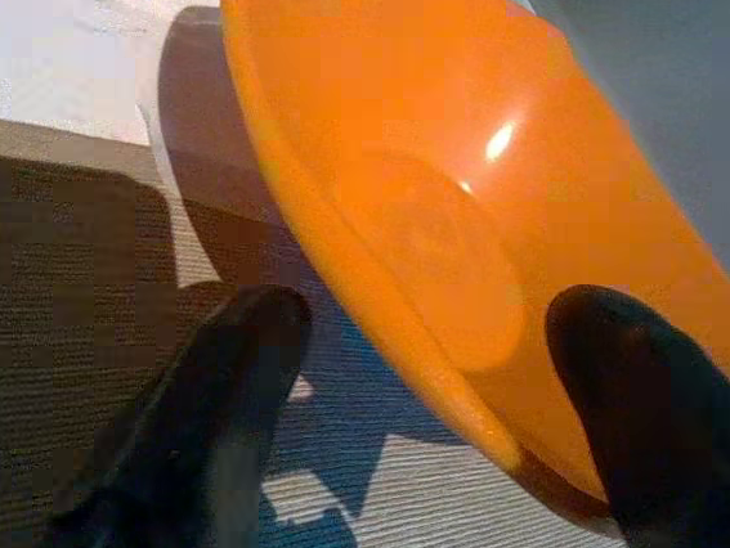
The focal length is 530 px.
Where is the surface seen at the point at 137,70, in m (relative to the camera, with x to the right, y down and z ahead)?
(-0.067, -0.060, 0.156)

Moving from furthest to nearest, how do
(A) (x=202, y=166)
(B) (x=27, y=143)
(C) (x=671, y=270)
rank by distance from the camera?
(C) (x=671, y=270), (A) (x=202, y=166), (B) (x=27, y=143)

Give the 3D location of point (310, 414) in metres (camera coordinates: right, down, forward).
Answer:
(-0.013, 0.035, 0.131)

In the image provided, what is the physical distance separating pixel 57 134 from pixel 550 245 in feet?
0.575

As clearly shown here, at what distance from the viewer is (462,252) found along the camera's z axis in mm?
202

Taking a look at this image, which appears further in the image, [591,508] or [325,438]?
[325,438]

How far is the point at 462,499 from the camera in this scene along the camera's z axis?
14.3 centimetres

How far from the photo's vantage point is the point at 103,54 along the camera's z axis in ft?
0.498

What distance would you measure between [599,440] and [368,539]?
0.063m

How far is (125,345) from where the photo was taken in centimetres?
11.6

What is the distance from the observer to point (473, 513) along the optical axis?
0.142 m

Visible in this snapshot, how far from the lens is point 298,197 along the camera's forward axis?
8.8 centimetres

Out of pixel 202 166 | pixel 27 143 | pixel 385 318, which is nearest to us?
pixel 385 318

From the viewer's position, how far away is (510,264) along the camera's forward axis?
0.698 ft

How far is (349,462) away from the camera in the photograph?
130mm

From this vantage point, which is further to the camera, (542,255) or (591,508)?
(542,255)

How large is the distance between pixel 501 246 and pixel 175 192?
0.131 meters

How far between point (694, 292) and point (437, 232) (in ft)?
0.319

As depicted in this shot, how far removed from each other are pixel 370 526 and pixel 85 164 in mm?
112

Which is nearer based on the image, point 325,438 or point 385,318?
point 385,318

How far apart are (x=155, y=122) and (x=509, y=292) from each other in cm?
13.9

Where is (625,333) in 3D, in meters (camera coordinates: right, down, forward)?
(0.041, 0.009, 0.081)

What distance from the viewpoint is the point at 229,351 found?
0.238ft
